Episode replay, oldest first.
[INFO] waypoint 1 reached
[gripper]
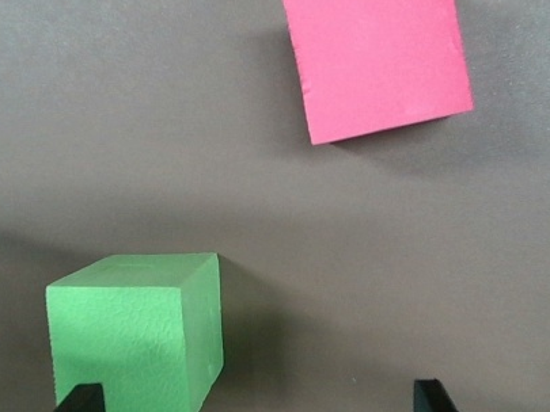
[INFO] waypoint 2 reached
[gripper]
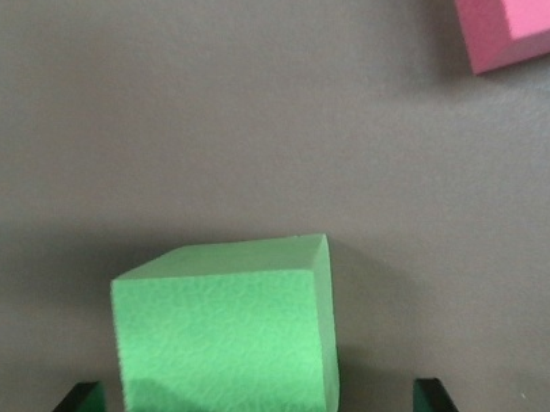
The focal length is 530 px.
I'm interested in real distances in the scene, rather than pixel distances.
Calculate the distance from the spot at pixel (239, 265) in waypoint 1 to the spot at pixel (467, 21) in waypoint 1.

15.6 centimetres

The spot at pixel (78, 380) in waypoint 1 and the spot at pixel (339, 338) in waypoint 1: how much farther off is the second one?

4.2 centimetres

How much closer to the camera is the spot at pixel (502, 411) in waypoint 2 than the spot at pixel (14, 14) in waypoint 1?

8.6 centimetres

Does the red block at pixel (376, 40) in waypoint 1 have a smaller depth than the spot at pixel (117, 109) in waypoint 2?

yes

